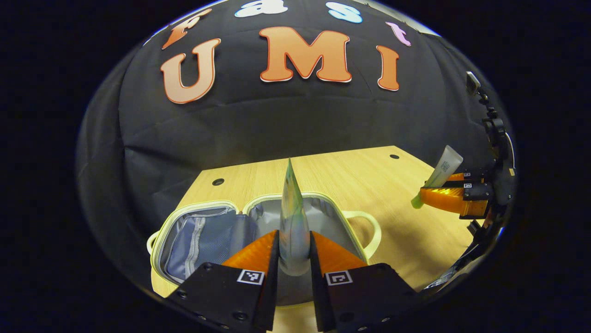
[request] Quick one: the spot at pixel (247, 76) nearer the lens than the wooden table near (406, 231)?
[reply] No.
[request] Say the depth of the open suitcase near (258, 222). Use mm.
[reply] 367 millimetres.
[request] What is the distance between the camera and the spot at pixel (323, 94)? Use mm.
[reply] 531 millimetres.
